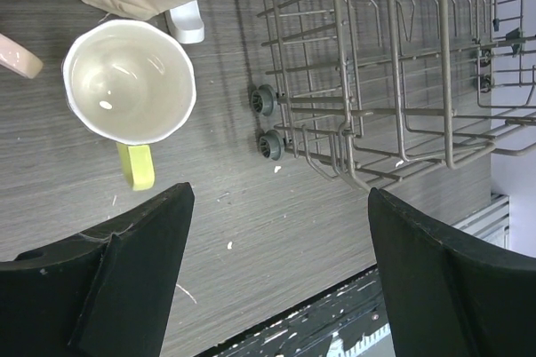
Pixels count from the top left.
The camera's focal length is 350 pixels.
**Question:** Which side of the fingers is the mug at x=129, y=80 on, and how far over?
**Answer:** left 5.5 inches

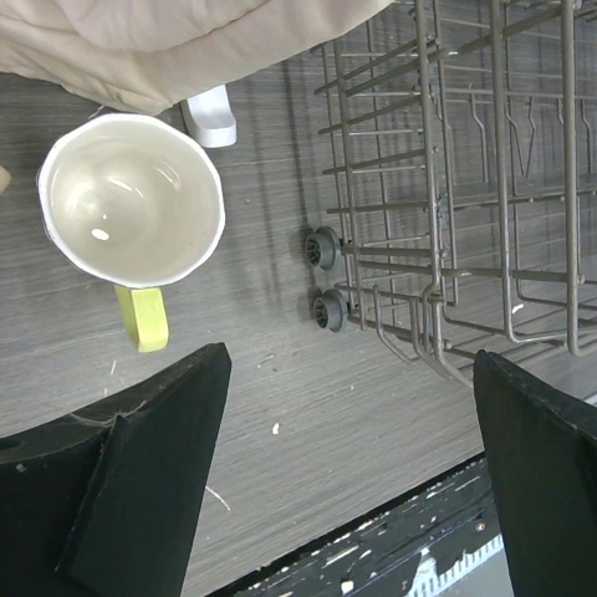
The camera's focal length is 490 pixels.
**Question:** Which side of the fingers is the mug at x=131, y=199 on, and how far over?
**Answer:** left 5.8 inches

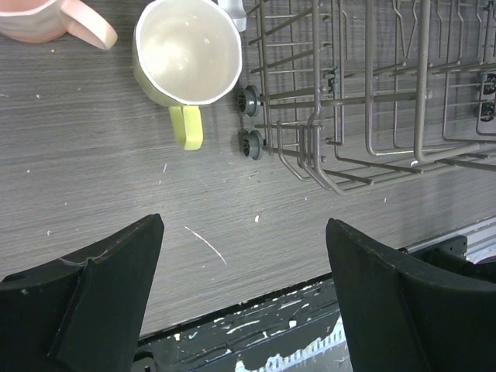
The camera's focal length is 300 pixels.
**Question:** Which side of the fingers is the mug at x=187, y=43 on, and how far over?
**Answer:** left 2.3 inches

